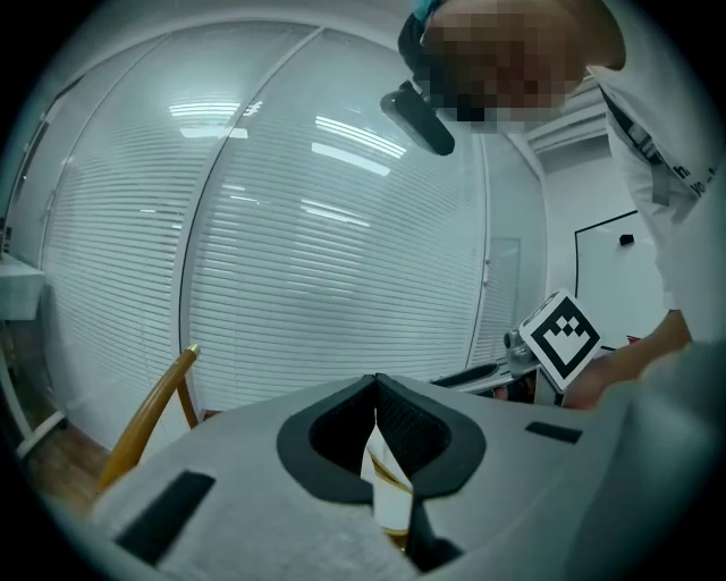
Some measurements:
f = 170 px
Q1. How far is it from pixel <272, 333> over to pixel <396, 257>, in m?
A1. 0.448 m.

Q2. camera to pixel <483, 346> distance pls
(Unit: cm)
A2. 76.6 cm.

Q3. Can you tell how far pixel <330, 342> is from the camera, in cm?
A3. 50.6 cm.

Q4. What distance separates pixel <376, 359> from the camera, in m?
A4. 0.563 m.

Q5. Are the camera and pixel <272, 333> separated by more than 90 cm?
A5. No.

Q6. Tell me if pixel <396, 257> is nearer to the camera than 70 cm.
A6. Yes.

